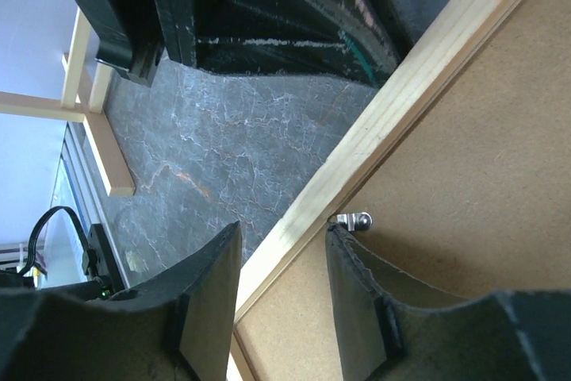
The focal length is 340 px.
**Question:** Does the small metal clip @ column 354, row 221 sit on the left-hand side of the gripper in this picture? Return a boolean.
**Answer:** False

